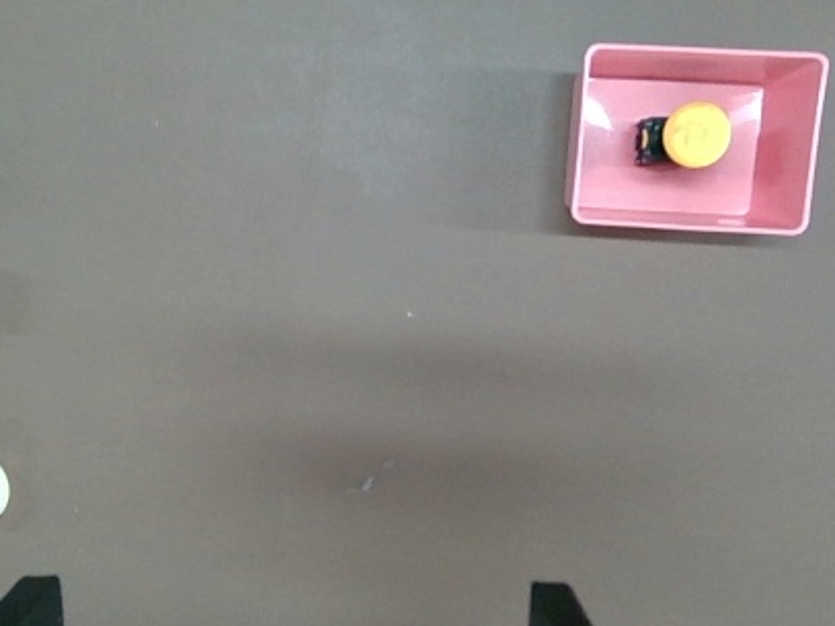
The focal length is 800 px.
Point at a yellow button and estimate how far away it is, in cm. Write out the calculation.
Location: (700, 130)
Endpoints: (663, 134), (731, 134)
Apparent size = 731 - 663 = 68 px
Physical size: about 4.0 cm
Distance from the camera = focal length * physical size / apparent size = 800 * 4.0 / 68 = 47.1 cm
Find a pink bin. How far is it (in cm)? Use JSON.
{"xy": [753, 191], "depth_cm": 54.7}
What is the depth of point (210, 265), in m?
0.588
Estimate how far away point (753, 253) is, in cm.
55.7
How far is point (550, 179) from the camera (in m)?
0.561
